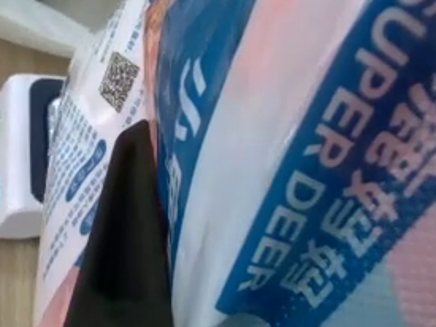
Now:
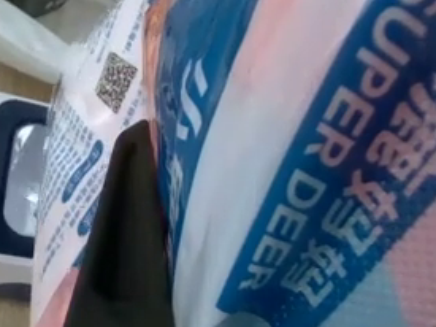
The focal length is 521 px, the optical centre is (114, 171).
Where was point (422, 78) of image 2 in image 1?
on the gripper
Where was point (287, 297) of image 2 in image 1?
on the gripper
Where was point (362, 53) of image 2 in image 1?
on the gripper
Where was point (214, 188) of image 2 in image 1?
on the gripper
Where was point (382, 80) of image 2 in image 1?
on the gripper
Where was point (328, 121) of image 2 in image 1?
on the gripper
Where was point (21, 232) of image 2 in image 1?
hidden
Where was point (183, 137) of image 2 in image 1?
on the gripper
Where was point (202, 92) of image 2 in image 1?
on the gripper
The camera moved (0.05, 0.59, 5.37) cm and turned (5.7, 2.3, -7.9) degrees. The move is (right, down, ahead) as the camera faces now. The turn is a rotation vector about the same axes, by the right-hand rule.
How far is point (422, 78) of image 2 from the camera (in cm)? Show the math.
Same point in image 1: it moves with the camera, so can't triangulate
Depth ~ 4.7 cm
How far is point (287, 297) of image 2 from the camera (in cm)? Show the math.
Same point in image 1: it moves with the camera, so can't triangulate
Depth ~ 6.2 cm
